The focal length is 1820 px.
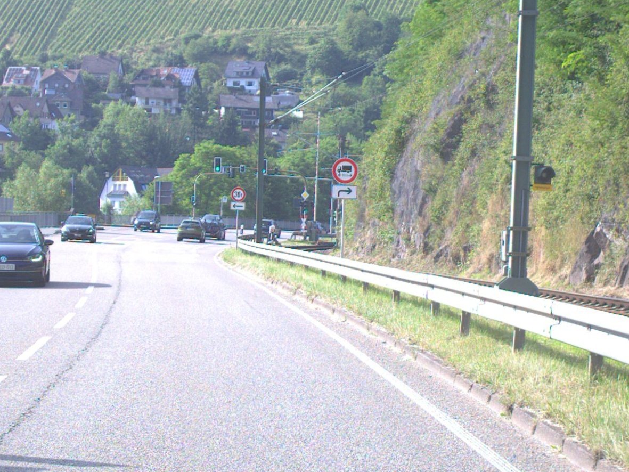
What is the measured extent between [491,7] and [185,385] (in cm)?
6341

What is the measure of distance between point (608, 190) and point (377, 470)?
1583 inches

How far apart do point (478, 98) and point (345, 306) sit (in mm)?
40650

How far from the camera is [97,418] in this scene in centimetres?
1394

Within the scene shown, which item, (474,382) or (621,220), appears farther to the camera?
(621,220)

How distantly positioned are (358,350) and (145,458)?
382 inches

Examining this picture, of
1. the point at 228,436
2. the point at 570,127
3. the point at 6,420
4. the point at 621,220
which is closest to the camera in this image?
the point at 228,436

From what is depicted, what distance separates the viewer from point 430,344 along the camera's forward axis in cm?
2056

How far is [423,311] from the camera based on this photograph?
967 inches

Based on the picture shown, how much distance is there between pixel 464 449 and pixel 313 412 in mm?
2490

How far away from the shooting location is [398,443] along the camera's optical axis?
12518 millimetres

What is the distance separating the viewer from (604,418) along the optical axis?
11.6 m

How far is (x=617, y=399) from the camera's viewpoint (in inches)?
511

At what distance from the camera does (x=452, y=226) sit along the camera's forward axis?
70756mm

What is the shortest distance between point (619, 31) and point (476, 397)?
136 ft

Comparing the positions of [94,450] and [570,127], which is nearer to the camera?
[94,450]

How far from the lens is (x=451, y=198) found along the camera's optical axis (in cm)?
7191

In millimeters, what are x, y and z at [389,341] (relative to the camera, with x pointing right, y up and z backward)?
(927, -1305, -22731)

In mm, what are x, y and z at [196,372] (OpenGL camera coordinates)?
(-1170, -1343, -18110)

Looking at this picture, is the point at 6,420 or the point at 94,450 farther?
the point at 6,420

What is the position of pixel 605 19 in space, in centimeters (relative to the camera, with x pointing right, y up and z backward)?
(899, 663, -5653)

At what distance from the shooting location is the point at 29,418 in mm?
13875

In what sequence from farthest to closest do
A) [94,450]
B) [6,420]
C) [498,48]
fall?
[498,48]
[6,420]
[94,450]
